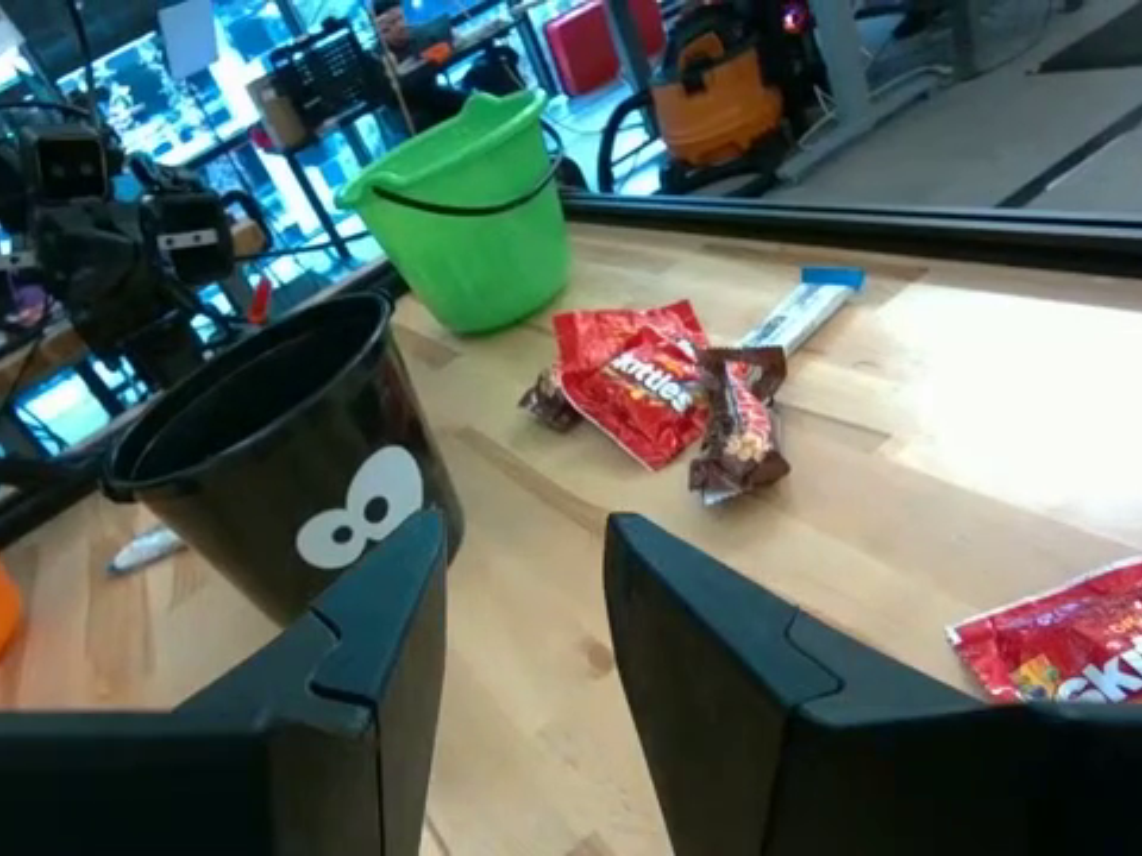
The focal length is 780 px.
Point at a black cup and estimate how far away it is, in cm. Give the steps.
Location: (277, 460)
Edges: (162, 519), (420, 415)
Size in pixels = sqrt((420 - 162)**2 + (519 - 415)**2) = 278 px
Physical size ~ 11.6 cm
Depth = focal length * physical size / size in pixels = 780 * 11.6 / 278 = 32.5 cm
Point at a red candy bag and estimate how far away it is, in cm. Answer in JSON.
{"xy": [1124, 638], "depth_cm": 19.2}
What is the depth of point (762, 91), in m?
3.145
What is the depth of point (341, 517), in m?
0.327
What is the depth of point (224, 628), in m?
0.418
